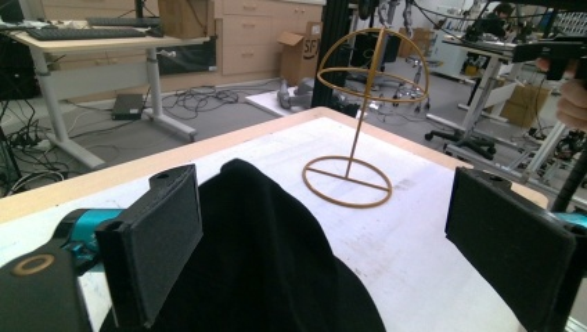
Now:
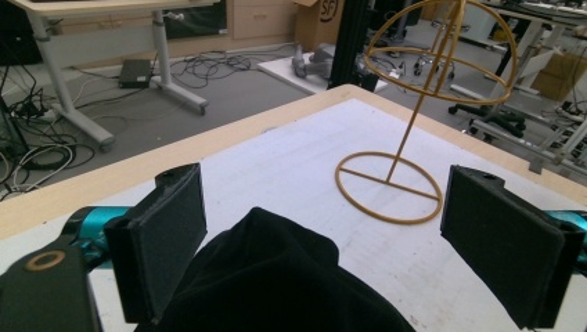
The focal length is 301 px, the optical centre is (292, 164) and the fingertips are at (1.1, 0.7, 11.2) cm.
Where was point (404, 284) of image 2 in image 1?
[353, 248]
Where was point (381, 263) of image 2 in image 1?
[335, 234]
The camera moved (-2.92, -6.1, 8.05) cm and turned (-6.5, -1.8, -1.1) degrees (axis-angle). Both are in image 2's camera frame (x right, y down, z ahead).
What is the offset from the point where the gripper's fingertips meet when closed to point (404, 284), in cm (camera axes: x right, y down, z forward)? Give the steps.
Match in image 1: (353, 248)
Lens distortion: small
Without the rotation = (353, 248) rotated by (6.5, 1.8, 1.1) degrees = (360, 214)
Disparity in y = 214 − 284 = -70 px
Pixels from centre = 214 − 164 = 50 px
Depth = (focal length × move down − pixels from centre × move ahead) ÷ disparity = (301 × (-6.1) − 50 × 8.05) ÷ (-70) = (-1836.1 − 402.5) ÷ (-70) = -2238.6 ÷ (-70) = 32.0 cm
Right of the camera ≈ 12.1 cm
Down from the camera ≈ 12.8 cm
Offset = (right, down, depth) − fingertips = (12.1, 12.8, 32.0) − (1.1, 0.7, 11.2) = (11.0, 12.1, 20.8) cm
Is that point where the fingertips would close? no
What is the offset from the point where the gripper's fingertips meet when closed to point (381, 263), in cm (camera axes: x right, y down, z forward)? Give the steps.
Match in image 1: (335, 234)
Lens distortion: small
Without the rotation = (335, 234) rotated by (6.5, 1.8, 1.1) degrees = (343, 200)
Disparity in y = 200 − 263 = -63 px
Pixels from centre = 200 − 164 = 36 px
Depth = (focal length × move down − pixels from centre × move ahead) ÷ disparity = (301 × (-6.1) − 36 × 8.05) ÷ (-63) = (-1836.1 − 289.8) ÷ (-63) = -2125.9 ÷ (-63) = 33.7 cm
Right of the camera = (x − centre x) × depth ÷ focal length = (381 − 292) × 33.7 ÷ 301 = 10.0 cm
Down from the camera = (y − centre y) × depth ÷ focal length = (263 − 164) × 33.7 ÷ 301 = 11.1 cm
Offset = (right, down, depth) − fingertips = (10.0, 11.1, 33.7) − (1.1, 0.7, 11.2) = (8.9, 10.4, 22.5) cm
Is that point where the fingertips would close? no
